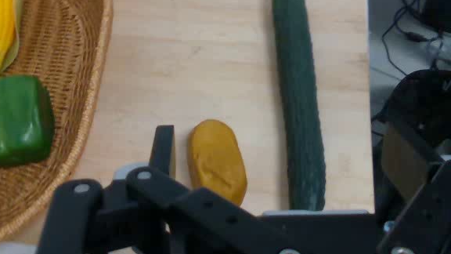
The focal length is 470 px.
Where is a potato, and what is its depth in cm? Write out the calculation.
Position in the image: (217, 161)
Edge pixels: (189, 167), (243, 159)
Span in pixels = sqrt((243 - 189)**2 + (167 - 159)**2) = 55 px
Real span ~ 5.1 cm
Depth = focal length * real span / span in pixels = 470 * 5.1 / 55 = 43.6 cm
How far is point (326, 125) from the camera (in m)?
0.499
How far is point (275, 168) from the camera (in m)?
0.479
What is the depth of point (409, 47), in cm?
144.3
